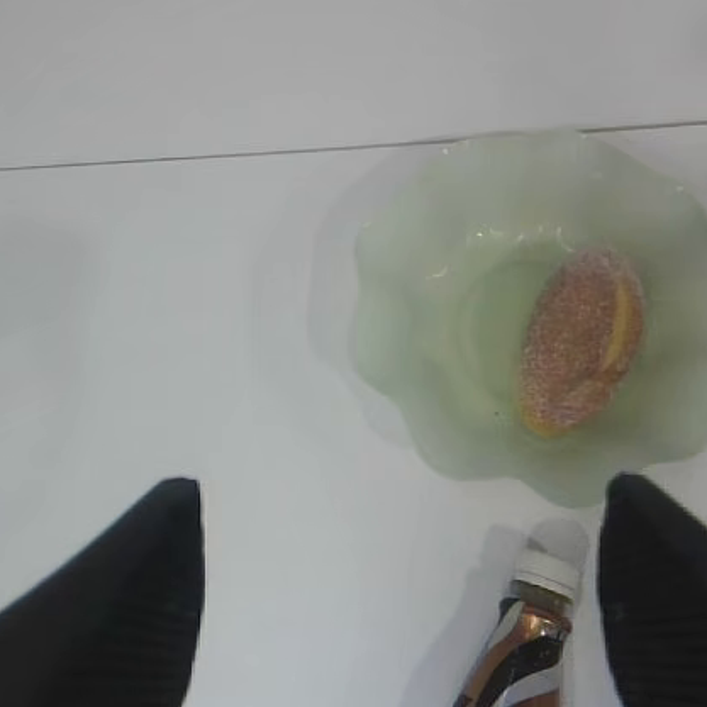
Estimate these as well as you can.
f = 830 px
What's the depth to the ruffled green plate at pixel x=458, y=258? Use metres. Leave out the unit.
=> 0.519
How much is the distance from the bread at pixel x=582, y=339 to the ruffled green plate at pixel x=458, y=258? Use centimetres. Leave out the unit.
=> 10.7
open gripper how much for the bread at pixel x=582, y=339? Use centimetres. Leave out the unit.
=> 5.7
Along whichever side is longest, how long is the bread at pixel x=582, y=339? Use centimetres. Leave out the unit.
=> 11.0
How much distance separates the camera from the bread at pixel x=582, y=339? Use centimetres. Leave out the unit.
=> 44.5
